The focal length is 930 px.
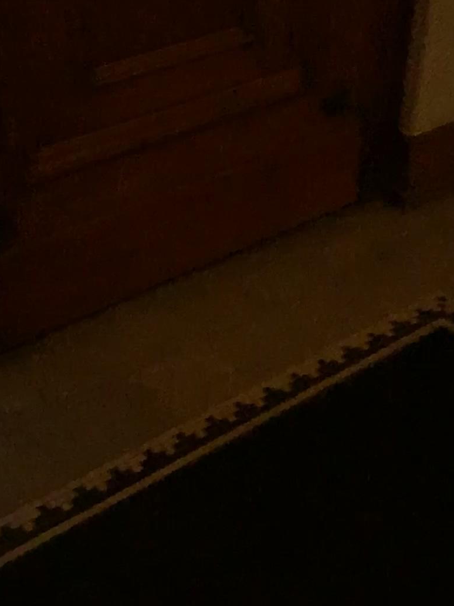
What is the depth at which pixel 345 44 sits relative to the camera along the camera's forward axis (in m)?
2.36

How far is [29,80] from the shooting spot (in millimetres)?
1873

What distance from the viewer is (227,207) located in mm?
2396

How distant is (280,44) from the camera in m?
2.23

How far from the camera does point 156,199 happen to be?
2.24 metres

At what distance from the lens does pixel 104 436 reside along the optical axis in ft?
6.52

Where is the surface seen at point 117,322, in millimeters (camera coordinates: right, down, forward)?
(-268, 46, 2279)

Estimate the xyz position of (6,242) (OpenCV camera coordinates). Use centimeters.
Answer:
(-49, -13, 205)

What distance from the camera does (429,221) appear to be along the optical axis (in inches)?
104

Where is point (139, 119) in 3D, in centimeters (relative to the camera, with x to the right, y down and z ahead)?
(-20, -42, 210)

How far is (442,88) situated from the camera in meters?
2.58

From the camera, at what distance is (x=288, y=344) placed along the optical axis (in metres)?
2.22
